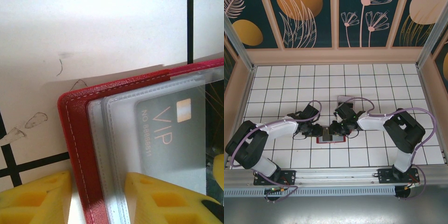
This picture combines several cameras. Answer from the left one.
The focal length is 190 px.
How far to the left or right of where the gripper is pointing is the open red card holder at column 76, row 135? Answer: left by 1.0 cm
